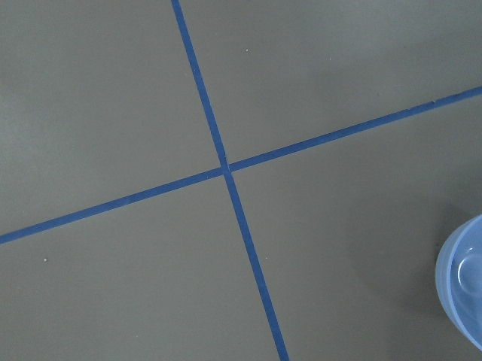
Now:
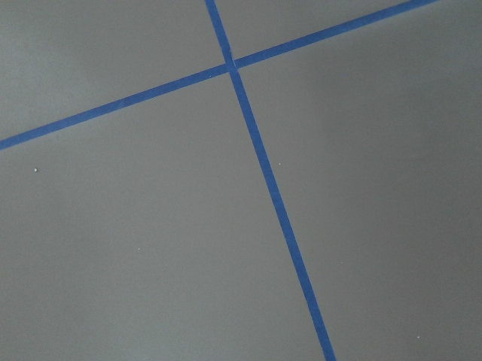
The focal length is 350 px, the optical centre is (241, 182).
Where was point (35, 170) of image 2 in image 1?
[45, 260]
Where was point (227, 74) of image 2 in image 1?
[222, 176]
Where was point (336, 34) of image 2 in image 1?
[316, 144]
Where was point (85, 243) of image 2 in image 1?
[88, 329]
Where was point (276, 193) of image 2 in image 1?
[264, 284]
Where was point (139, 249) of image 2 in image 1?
[138, 335]
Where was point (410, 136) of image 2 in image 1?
[380, 234]
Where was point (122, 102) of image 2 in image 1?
[128, 199]
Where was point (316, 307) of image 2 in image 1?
out of view
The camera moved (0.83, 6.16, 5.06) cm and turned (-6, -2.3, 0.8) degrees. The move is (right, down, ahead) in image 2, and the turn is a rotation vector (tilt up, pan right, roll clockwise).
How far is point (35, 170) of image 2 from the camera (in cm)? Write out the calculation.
Same point in image 1: (45, 260)
Lens distortion: small
Corrected for the turn = (45, 260) rotated by (6, 2.3, -0.8) degrees = (67, 224)
Disparity in y = 224 - 170 = 54 px
Pixels from centre = 224 - 182 = 42 px
Depth = (focal length * move down - pixels from centre * move ahead) / disparity = (350 * 6.16 - 42 * 5.06) / 54 = (2156 - 212.52) / 54 = 1943.48 / 54 = 36.0 cm
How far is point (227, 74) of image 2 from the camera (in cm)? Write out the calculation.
Same point in image 1: (222, 176)
Lens distortion: small
Corrected for the turn = (222, 176) rotated by (6, 2.3, -0.8) degrees = (236, 139)
Disparity in y = 139 - 74 = 65 px
Pixels from centre = 139 - 182 = -43 px
Depth = (focal length * move down - pixels from centre * move ahead) / disparity = (350 * 6.16 - (-43) * 5.06) / 65 = (2156 - (-217.58)) / 65 = 2373.58 / 65 = 36.5 cm
